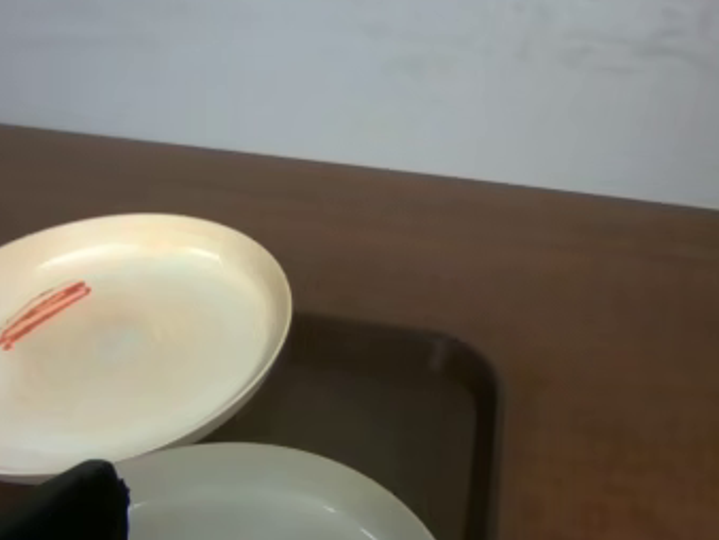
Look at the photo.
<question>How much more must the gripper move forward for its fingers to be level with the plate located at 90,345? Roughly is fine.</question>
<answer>9 in.</answer>
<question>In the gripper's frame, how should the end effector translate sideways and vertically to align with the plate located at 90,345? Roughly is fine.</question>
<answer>Left: 7 in and down: 5 in.</answer>
